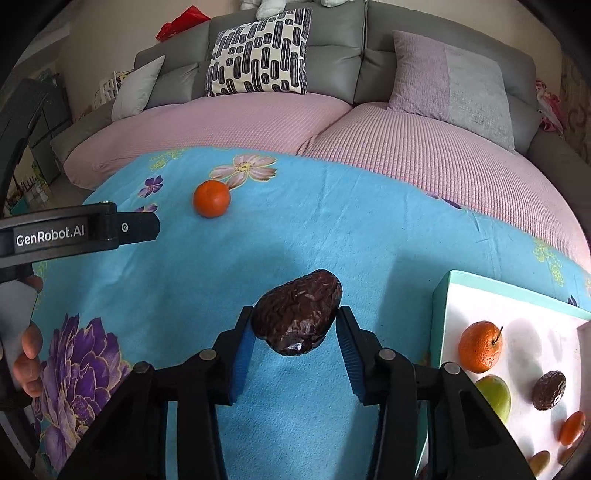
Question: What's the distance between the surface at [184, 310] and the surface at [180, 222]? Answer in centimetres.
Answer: 9.9 cm

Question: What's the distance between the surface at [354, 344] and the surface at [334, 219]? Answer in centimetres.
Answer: 13.3 cm

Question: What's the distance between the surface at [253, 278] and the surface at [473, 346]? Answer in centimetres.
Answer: 16.0 cm

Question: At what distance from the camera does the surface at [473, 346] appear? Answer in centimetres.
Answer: 9.7 cm

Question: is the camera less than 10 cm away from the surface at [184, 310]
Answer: No

